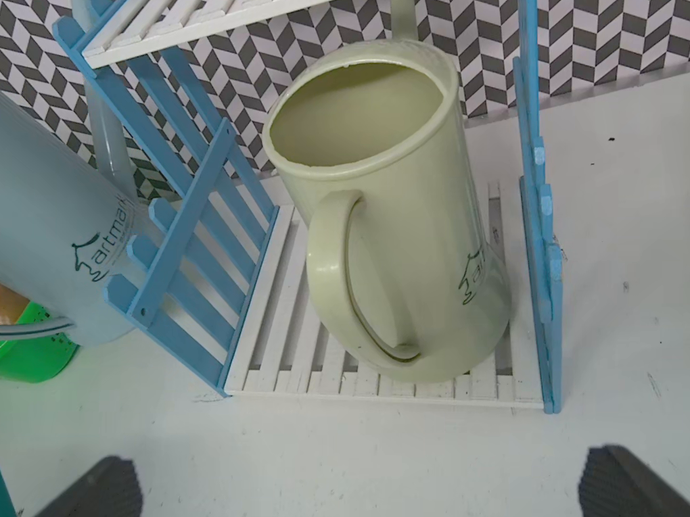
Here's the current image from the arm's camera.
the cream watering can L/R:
right
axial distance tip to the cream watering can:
14.6 cm
